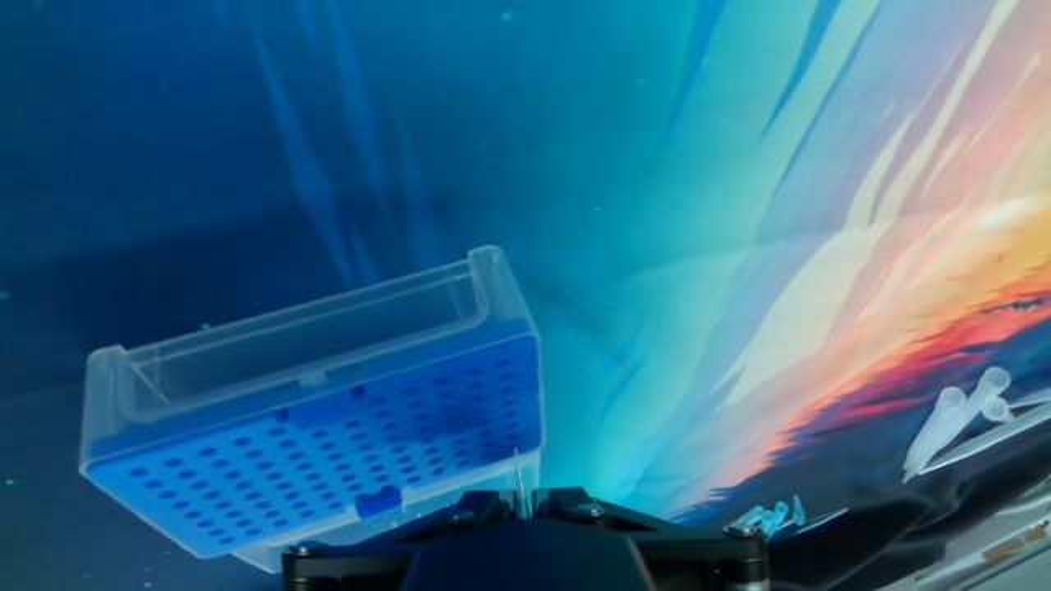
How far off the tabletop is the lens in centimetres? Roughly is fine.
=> 14
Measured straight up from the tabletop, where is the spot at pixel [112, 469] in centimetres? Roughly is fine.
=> 4
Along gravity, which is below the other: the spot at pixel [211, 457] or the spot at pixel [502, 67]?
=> spot at pixel [502, 67]
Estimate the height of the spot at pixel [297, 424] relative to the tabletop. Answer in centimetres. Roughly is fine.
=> 4
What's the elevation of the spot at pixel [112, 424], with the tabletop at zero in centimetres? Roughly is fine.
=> 3
